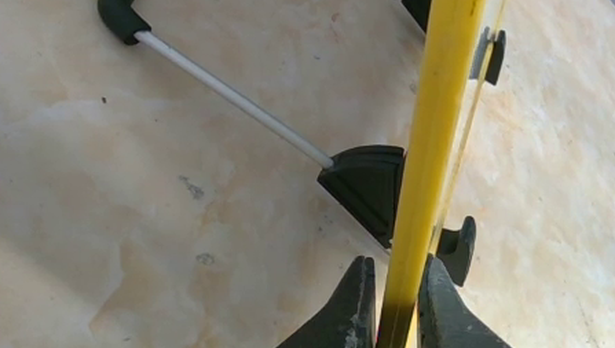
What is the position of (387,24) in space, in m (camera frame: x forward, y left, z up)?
(0.334, -0.046, 0.084)

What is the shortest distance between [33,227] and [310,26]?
16.2 centimetres

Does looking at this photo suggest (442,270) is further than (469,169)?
No

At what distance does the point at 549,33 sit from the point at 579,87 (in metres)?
0.053

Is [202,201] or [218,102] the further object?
[218,102]

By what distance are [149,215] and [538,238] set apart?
232 millimetres

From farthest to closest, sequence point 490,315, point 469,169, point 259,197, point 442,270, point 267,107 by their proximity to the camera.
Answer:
point 469,169, point 490,315, point 267,107, point 259,197, point 442,270

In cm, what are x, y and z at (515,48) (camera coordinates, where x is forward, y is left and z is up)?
(43.2, -15.6, 9.4)

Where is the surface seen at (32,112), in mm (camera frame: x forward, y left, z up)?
(193, 81, 18)

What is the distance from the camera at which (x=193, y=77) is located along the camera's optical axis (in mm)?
235

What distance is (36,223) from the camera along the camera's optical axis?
0.585 feet

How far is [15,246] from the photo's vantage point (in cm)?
17.3

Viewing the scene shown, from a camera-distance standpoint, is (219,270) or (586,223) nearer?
(219,270)

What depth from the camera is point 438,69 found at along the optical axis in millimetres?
80

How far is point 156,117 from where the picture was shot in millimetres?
218

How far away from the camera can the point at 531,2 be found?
0.495 meters

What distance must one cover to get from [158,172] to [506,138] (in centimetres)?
23.5

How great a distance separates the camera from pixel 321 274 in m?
0.228

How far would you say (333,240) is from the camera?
0.240 m

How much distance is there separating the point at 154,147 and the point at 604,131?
401 mm

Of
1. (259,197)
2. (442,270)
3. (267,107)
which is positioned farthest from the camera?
(267,107)

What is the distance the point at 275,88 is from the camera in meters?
0.259
